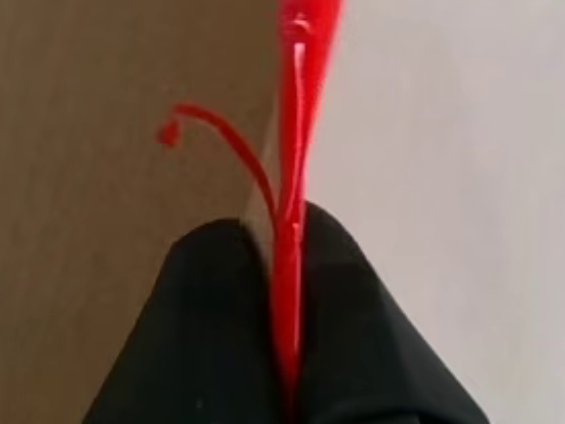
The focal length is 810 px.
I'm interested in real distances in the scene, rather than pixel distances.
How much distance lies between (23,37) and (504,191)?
129 mm

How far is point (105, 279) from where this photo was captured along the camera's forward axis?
0.502 ft

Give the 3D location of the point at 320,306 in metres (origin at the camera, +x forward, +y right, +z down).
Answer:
(0.069, 0.003, 0.008)

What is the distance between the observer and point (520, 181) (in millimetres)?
219

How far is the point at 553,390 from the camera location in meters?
0.21

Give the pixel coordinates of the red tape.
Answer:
[303,15]

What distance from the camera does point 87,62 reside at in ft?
0.52

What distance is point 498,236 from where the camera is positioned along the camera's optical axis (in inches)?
8.57

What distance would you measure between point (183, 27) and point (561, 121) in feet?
0.37

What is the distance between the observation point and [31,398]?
148 millimetres

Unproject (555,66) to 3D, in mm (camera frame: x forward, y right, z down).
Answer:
(222, 73, -39)

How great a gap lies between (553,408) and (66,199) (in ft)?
0.45

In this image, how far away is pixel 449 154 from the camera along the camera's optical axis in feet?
0.72

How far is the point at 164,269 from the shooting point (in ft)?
0.25
